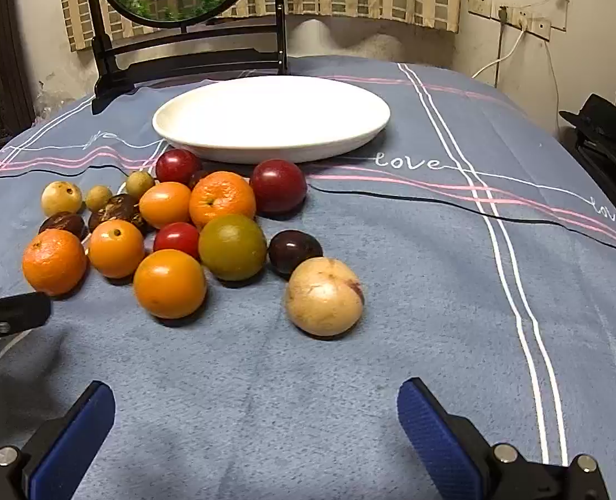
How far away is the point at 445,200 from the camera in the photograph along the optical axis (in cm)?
25.2

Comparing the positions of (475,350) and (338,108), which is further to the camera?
(338,108)

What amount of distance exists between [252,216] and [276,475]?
155 mm

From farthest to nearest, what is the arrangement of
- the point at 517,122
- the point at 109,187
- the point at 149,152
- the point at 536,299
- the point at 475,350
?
the point at 517,122 > the point at 149,152 > the point at 109,187 > the point at 536,299 > the point at 475,350

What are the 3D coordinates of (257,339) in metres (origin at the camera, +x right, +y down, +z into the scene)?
(-0.025, 0.044, 0.162)

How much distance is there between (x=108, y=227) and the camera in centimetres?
17.9

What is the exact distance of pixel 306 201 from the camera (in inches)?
9.86

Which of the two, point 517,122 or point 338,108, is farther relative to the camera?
point 517,122

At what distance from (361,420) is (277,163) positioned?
171mm

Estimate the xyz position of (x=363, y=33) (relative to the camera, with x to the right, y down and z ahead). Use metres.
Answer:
(0.218, -0.749, 0.997)

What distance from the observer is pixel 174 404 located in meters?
0.131

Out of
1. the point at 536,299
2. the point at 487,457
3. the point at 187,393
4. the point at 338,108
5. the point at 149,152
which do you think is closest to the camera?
the point at 487,457

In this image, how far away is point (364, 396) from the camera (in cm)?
13.9

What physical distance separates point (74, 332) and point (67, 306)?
1.03 inches

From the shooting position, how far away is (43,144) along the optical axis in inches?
15.24

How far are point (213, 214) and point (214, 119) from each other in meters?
0.233

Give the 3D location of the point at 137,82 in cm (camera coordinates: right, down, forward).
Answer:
(-30.7, -33.2, 53.3)

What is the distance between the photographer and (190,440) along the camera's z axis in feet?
0.389

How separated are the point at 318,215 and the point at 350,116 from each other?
0.196 m

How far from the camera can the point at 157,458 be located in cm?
11.0

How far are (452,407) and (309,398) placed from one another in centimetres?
6.8

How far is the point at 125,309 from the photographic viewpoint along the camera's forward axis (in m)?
0.172

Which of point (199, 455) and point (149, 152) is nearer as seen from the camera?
point (199, 455)
